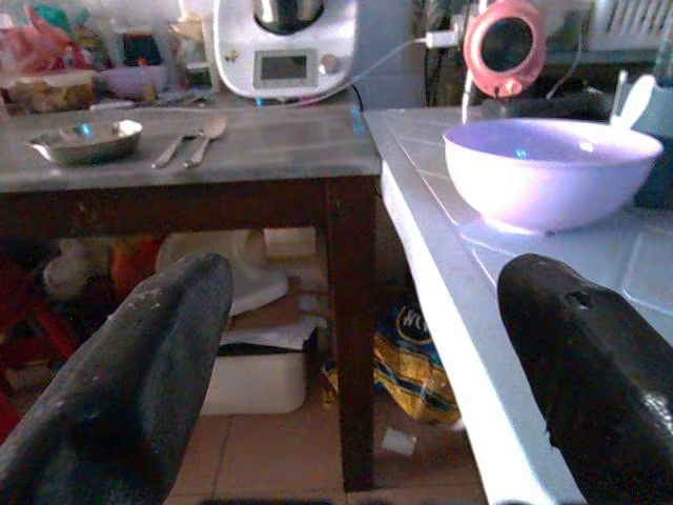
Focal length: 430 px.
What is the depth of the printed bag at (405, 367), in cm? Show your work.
True size ≈ 23.8 cm
Edges: (386, 316), (427, 421)
Size in pixels = √((427 − 386)² + (421 − 316)²) = 113 px
Distance from the camera = focal length × true size ÷ size in pixels = 430 × 23.8 ÷ 113 = 90.6 cm
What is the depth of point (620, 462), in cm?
6.1
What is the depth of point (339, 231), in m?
0.547
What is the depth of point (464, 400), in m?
0.208
